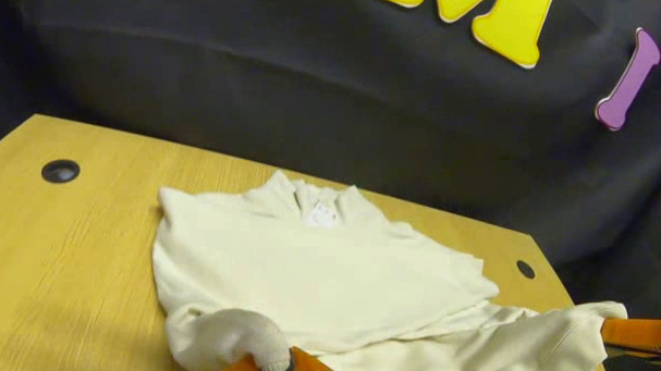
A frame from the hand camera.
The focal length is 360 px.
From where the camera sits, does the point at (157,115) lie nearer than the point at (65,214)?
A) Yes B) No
B
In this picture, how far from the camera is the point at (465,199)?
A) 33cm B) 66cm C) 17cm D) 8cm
B
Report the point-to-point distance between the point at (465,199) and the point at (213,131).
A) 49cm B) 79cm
A
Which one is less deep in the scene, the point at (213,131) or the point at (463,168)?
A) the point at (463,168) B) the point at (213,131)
B
